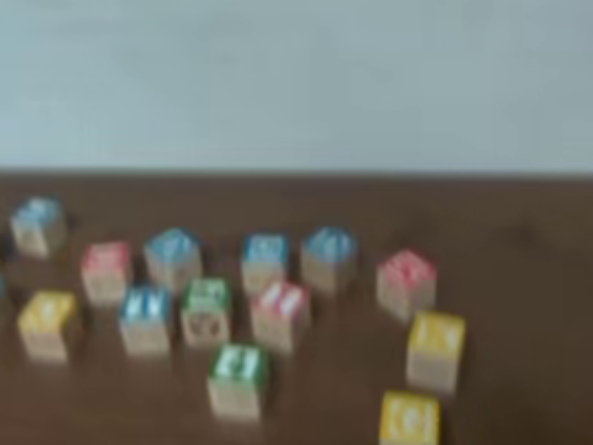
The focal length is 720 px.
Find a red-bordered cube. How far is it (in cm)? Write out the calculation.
Location: (404, 274)
Edges: (406, 252), (406, 320)
Apparent size = 320 − 252 = 68 px
Physical size ≈ 4.7 cm
Depth = focal length × physical size ÷ apparent size = 720 × 4.7 ÷ 68 = 49.8 cm
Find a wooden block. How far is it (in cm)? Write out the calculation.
Location: (408, 426)
Edges: (379, 435), (436, 438)
Apparent size = √((436 − 379)² + (438 − 435)²) = 57 px
Physical size ≈ 3.0 cm
Depth = focal length × physical size ÷ apparent size = 720 × 3.0 ÷ 57 = 37.9 cm
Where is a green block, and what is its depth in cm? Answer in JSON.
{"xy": [243, 366], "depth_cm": 42.6}
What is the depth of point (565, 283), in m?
0.51
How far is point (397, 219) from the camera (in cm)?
59.0
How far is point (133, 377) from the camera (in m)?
0.46
